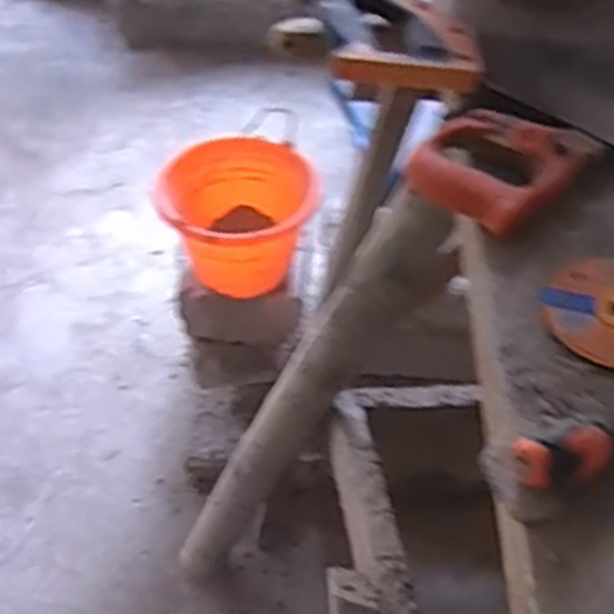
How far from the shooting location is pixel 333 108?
225.7cm

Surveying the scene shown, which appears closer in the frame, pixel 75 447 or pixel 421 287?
pixel 421 287

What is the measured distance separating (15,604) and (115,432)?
0.370 meters

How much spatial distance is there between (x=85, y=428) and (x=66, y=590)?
326 mm

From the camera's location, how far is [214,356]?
1385mm

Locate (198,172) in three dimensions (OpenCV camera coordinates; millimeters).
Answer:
(-163, -195, 1308)

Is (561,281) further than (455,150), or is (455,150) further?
(455,150)

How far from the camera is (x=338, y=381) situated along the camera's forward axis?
106.7 centimetres

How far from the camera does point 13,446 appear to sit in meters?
1.611

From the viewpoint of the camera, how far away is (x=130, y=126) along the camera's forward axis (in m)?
2.234

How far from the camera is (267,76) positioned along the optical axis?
7.562 ft

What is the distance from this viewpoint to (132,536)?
1.497 meters

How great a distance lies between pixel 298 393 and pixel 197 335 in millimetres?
321

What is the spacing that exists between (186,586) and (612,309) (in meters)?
1.059

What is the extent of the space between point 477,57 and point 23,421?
1233mm

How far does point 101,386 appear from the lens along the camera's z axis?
1690 millimetres

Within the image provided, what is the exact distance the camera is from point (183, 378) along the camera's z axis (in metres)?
1.687

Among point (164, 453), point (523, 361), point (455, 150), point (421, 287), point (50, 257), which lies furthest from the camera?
point (50, 257)

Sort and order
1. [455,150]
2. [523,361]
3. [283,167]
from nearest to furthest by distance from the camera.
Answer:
[523,361] < [455,150] < [283,167]

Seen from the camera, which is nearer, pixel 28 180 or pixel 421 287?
pixel 421 287

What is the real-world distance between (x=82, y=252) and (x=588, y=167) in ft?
4.735

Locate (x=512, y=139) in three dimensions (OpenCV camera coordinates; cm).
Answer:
(15.8, -12.6, 68.6)

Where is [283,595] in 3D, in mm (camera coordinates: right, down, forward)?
(-42, 520, 1484)
